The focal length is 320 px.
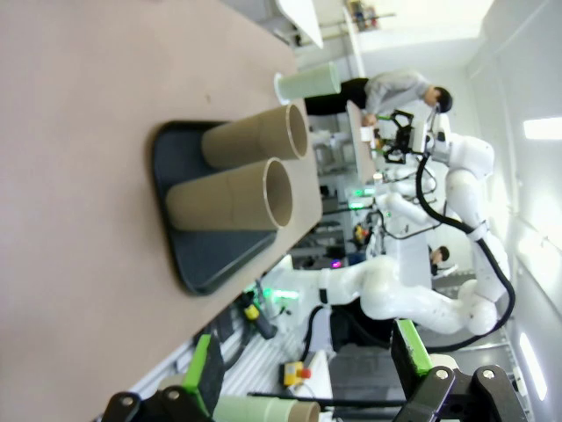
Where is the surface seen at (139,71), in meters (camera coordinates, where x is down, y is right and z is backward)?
(-0.199, -0.196, -0.380)

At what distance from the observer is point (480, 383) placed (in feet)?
0.271

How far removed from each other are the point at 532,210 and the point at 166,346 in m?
4.122

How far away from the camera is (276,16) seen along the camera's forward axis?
1.251 metres

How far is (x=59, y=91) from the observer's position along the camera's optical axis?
266mm

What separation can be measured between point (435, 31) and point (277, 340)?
407.1 cm

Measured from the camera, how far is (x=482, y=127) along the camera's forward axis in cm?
422.6

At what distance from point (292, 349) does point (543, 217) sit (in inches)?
132.31

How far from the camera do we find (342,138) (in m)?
2.264

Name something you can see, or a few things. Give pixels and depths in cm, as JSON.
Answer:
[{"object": "tray", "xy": [206, 255], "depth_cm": 49.5}, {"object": "tan cups", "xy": [233, 194], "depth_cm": 36.2}]

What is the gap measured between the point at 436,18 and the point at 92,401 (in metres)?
4.601

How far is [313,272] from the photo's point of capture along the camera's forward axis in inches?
39.40

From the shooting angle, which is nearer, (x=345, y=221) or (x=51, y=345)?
(x=51, y=345)

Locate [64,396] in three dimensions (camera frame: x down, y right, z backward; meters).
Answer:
(0.183, -0.221, -0.235)

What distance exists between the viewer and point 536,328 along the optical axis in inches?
108.64

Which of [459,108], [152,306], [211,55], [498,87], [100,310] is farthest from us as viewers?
[459,108]

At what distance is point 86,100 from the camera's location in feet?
0.991

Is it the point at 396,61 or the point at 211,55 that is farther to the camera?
the point at 396,61
